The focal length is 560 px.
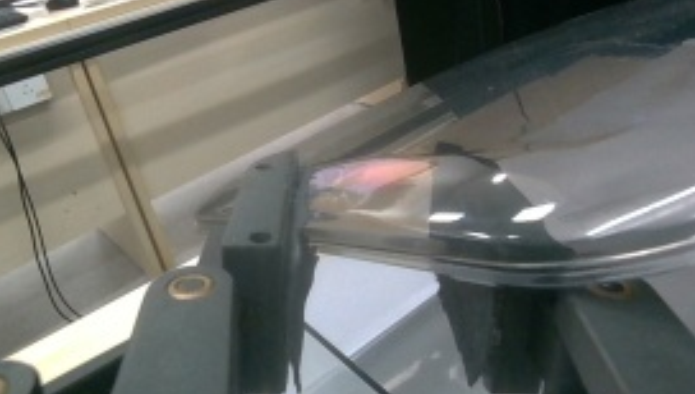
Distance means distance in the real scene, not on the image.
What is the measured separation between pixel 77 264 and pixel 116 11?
815 millimetres

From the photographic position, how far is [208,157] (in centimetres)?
150.5

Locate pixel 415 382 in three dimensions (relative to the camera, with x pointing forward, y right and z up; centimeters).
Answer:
(24.5, 2.8, -7.9)

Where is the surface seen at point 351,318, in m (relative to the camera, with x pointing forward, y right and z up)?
(0.285, 0.001, -0.061)

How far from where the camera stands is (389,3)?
173.5 cm

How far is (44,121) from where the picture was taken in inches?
46.54

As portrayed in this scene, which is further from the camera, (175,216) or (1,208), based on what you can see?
(175,216)

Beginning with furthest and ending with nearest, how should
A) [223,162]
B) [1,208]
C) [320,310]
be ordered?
1. [223,162]
2. [1,208]
3. [320,310]

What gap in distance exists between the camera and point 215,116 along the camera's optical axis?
1475mm

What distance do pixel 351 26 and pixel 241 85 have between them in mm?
408

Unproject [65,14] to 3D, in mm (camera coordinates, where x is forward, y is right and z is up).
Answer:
(1219, -653, 422)

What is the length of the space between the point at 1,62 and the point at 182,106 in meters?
0.609

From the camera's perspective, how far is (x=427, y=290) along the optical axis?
0.295 meters

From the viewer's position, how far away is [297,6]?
1521mm

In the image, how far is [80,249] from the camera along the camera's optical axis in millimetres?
1675

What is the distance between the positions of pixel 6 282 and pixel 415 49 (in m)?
1.374

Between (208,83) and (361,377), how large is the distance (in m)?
1.292

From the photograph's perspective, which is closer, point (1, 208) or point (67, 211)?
point (1, 208)

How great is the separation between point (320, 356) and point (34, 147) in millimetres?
1155

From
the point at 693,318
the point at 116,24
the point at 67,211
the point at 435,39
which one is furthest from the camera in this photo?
the point at 435,39

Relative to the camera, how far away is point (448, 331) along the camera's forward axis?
0.268 metres

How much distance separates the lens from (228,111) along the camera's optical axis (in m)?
1.496
